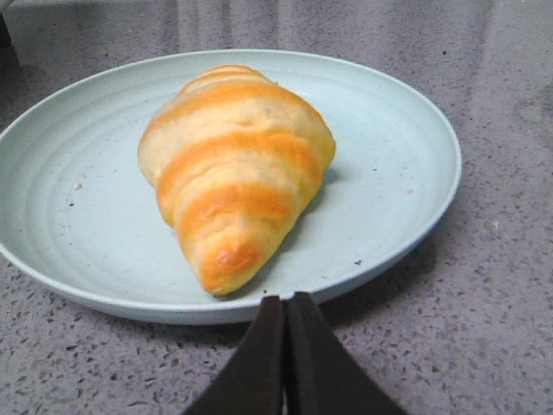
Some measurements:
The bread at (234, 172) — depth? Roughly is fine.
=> It's about 177 millimeters away.
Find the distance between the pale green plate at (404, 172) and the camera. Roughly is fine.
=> It's 226 millimeters away.
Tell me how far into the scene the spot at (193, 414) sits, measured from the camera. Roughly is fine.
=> 69 millimeters or so.
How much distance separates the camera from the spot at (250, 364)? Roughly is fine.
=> About 83 millimeters.
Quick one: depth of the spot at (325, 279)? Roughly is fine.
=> Its depth is about 181 millimeters.
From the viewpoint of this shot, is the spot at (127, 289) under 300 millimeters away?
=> Yes
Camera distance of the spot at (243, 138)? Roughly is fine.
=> Roughly 184 millimeters from the viewpoint.
